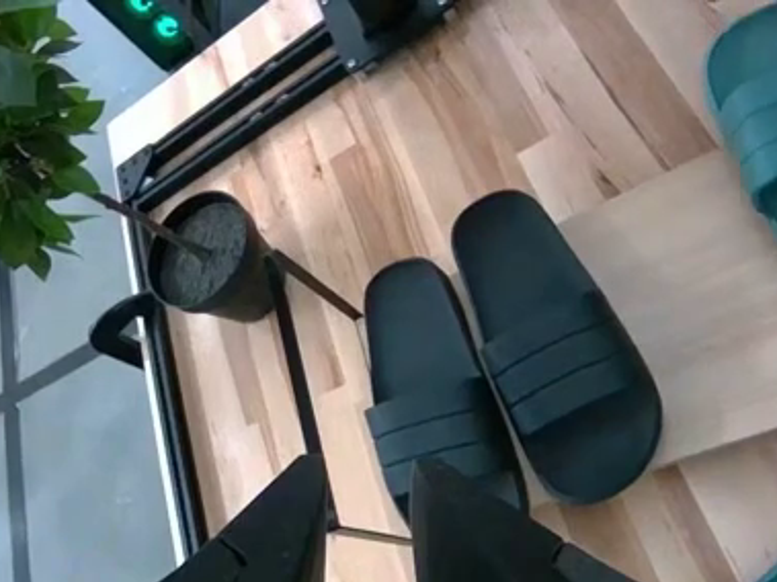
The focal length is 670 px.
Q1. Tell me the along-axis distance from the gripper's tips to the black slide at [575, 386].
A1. 30.8 centimeters or so.

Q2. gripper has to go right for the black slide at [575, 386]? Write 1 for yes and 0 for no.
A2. 1

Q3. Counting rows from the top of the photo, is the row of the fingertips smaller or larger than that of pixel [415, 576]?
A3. The row number is smaller for the fingertips.

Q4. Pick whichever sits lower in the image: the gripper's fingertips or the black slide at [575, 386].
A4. In the image, the gripper's fingertips appear lower than the black slide at [575, 386].

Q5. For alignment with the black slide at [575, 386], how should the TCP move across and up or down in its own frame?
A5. It's 15.6 centimeters right and 9.9 centimeters down.

